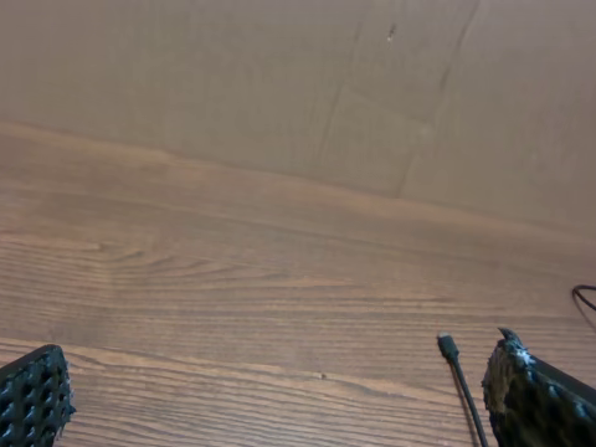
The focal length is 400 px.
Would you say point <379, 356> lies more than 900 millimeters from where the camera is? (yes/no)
no
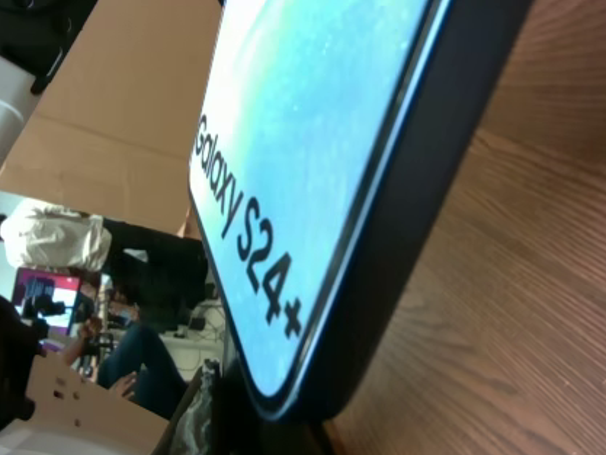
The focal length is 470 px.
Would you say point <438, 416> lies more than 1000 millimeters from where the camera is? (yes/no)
no
